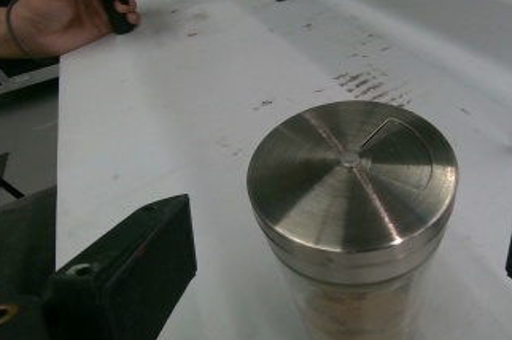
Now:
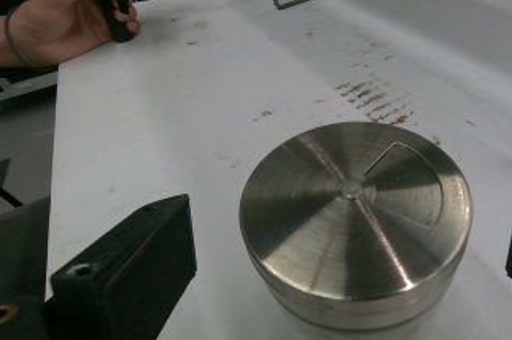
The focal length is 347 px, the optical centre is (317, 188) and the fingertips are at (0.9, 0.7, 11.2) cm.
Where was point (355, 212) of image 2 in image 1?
[352, 178]
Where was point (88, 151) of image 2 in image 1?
[92, 140]
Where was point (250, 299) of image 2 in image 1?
[252, 278]
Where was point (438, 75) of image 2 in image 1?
[434, 65]
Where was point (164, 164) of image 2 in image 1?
[168, 152]
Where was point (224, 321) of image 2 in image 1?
[229, 298]
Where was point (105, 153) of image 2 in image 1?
[109, 141]
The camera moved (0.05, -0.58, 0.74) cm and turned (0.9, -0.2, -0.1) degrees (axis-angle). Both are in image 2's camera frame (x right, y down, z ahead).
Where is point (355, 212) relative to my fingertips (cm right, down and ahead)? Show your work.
Match in image 1: (352, 178)
Lens distortion: small
Corrected for the turn = (352, 178) rotated by (-0.9, 0.2, 0.1) degrees = (353, 184)
Parallax in y = 184 - 212 = -28 px
Pixels from centre = 184 - 188 = -4 px
Depth = (focal length * move down - pixels from centre * move ahead) / parallax = (347 * (-0.58) - (-4) * 0.74) / (-28) = (-201.26 - (-2.96)) / (-28) = -198.3 / (-28) = 7.1 cm
Right of the camera = (x - centre x) * depth / focal length = (355 - 317) * 7.1 / 347 = 0.8 cm
Down from the camera = (y - centre y) * depth / focal length = (212 - 188) * 7.1 / 347 = 0.5 cm
From the fingertips = (right, down, depth) - fingertips = (0.8, 0.5, 7.1) - (0.9, 0.7, 11.2) = (-0.1, -0.2, -4.1) cm
Between the fingers? maybe
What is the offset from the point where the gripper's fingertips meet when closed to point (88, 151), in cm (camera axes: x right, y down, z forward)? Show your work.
Match in image 1: (92, 140)
Lens distortion: small
Corrected for the turn = (92, 140) rotated by (-0.9, 0.2, 0.1) degrees = (94, 145)
Parallax in x = 94 - 88 = 6 px, too small to triangulate
Depth ≈ 27.1 cm
Right of the camera ≈ -18.1 cm
Down from the camera ≈ -2.9 cm
From the fingertips = (right, down, depth) - fingertips = (-18.1, -2.9, 27.1) - (0.9, 0.7, 11.2) = (-19.0, -3.6, 15.9) cm
Between the fingers? no
